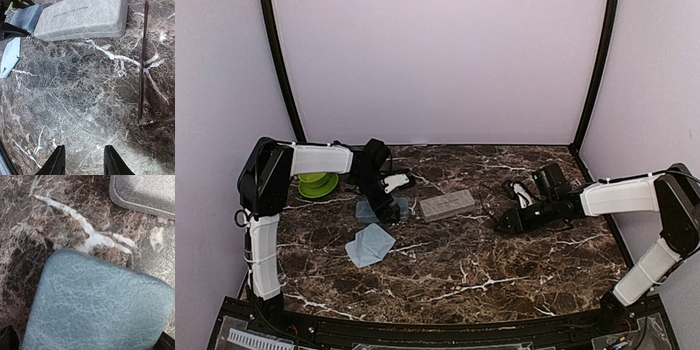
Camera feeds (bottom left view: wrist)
Do you need to move left to be aligned with the grey case @ <168, 176>?
(1) Yes
(2) No
Answer:
2
Distance the end effector must still advance to come level with the grey case @ <168, 176>?
Answer:
0.2 inches.
Need the left-right offset of the blue-grey case @ <94, 310> wrt the fingertips.
Answer:
Right by 0.2 inches.
